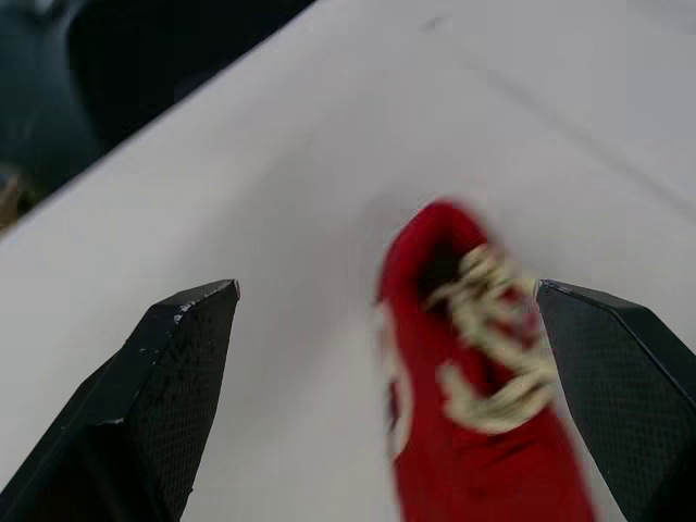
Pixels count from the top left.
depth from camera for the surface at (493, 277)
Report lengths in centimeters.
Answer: 15.6cm
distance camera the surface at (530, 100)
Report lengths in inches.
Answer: 9.6in
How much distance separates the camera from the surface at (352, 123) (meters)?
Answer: 0.239m
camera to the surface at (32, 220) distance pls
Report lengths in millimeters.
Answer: 223mm
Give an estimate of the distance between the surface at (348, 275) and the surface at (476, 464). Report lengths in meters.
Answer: 0.097m
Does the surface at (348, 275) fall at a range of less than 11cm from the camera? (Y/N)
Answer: N
